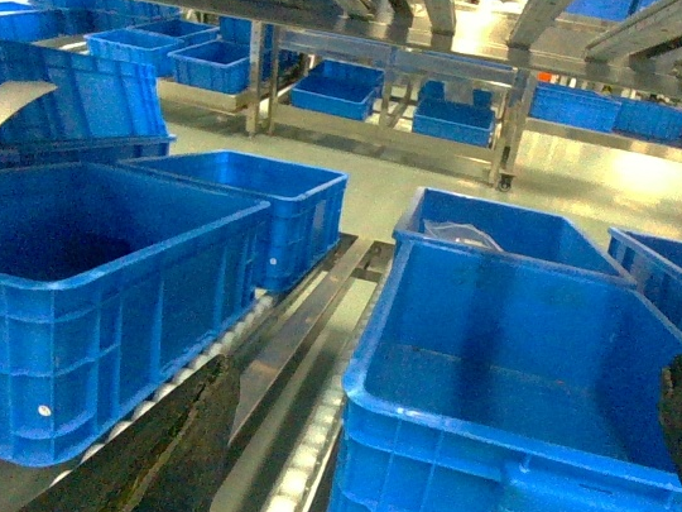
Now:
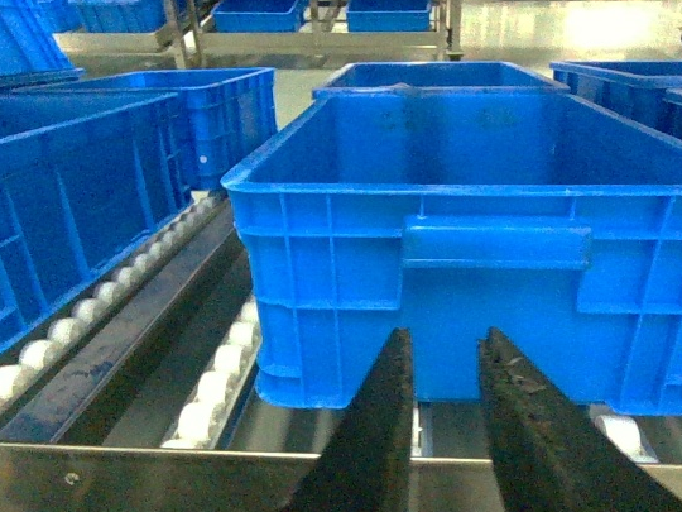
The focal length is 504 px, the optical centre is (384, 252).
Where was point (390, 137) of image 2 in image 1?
[458, 290]
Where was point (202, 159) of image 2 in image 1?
[272, 261]
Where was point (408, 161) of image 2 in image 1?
[470, 316]
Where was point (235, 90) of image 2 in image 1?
[315, 199]
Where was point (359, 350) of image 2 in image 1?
out of view
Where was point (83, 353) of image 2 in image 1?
hidden
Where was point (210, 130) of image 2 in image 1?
[286, 237]
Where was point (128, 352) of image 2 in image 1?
hidden
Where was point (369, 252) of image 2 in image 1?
[465, 485]
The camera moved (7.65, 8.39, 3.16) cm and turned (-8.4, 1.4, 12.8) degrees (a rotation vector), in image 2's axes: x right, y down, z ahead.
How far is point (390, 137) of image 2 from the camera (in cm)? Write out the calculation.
Same point in image 1: (458, 290)
Lens distortion: small
With the camera's turn undone = (458, 290) rotated by (8.4, -1.4, -12.8) degrees = (444, 201)
Parallax in y = 201 - 137 = 64 px
Pixels from centre = 201 - 252 = -51 px
Depth = (focal length × move down - pixels from centre × move ahead) / parallax = (504 × 8.39 - (-51) × 3.16) / 64 = (4228.56 - (-161.16)) / 64 = 4389.72 / 64 = 68.6 cm
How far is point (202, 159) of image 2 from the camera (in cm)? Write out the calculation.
Same point in image 1: (272, 261)
Lens distortion: small
With the camera's turn undone = (272, 261) rotated by (8.4, -1.4, -12.8) degrees = (255, 214)
Parallax in y = 214 - 159 = 55 px
Pixels from centre = 214 - 252 = -38 px
Depth = (focal length × move down - pixels from centre × move ahead) / parallax = (504 × 8.39 - (-38) × 3.16) / 55 = (4228.56 - (-120.08)) / 55 = 4348.64 / 55 = 79.1 cm
